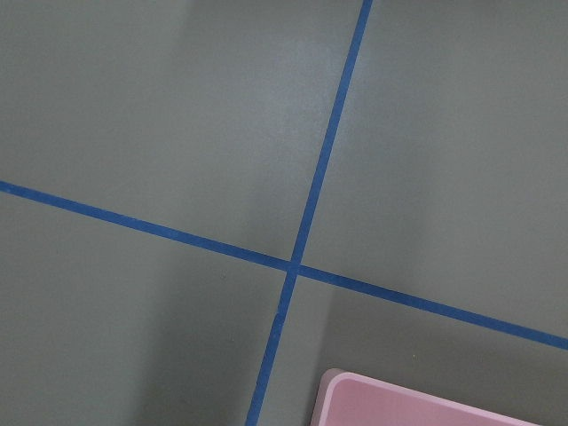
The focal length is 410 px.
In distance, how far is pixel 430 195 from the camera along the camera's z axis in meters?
0.405

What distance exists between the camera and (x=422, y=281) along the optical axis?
38.6cm

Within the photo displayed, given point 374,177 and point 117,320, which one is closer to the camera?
point 117,320

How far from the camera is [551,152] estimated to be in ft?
1.375

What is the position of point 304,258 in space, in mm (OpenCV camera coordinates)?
(19, 45, 388)

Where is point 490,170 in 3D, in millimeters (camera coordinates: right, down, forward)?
(207, -41, 413)

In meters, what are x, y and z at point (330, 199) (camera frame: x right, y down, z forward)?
(0.045, -0.012, 0.402)

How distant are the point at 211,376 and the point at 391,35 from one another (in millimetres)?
392

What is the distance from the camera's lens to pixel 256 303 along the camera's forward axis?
0.377 meters

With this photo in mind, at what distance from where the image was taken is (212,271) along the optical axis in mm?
383

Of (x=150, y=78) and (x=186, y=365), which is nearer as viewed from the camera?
(x=186, y=365)

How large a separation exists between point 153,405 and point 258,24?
391 millimetres

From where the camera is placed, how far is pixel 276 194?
40.1 centimetres

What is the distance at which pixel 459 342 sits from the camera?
0.374 metres

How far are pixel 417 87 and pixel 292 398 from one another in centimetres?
33.2

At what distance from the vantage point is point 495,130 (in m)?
0.423

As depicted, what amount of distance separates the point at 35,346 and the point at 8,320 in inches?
1.37

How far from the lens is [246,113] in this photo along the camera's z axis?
0.420 meters

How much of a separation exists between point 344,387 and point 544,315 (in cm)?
20.0

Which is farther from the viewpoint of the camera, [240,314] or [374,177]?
[374,177]

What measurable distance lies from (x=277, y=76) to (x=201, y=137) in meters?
0.103
